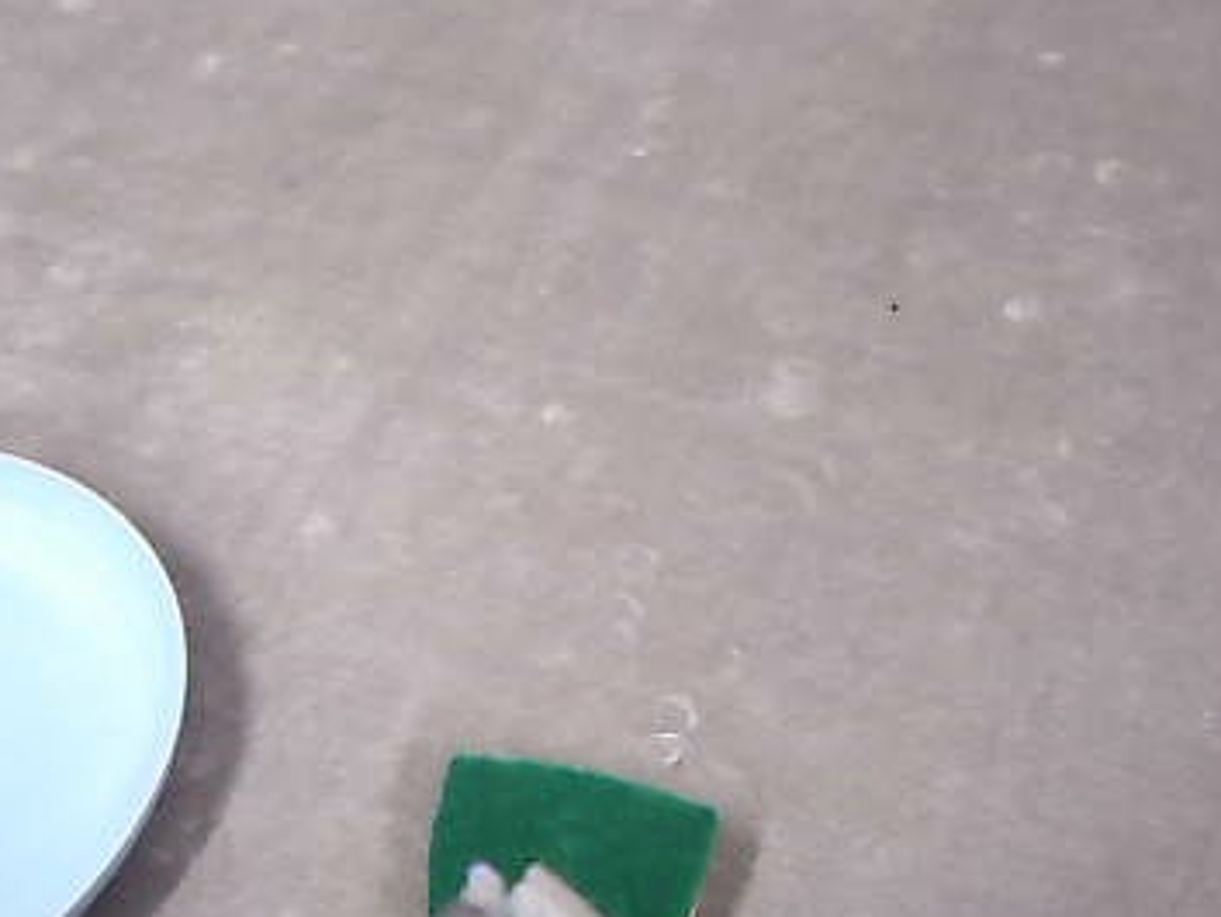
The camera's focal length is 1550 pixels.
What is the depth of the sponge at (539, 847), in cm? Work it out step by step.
Physical size ≈ 6.5 cm
Edge pixels: (433, 822), (699, 885)
Size in pixels = √((699 - 433)² + (885 - 822)²) = 273 px
Depth = focal length × physical size / size in pixels = 1550 × 6.5 / 273 = 36.9 cm
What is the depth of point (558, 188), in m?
0.570
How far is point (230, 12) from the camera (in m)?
0.651
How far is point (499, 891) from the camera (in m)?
0.134
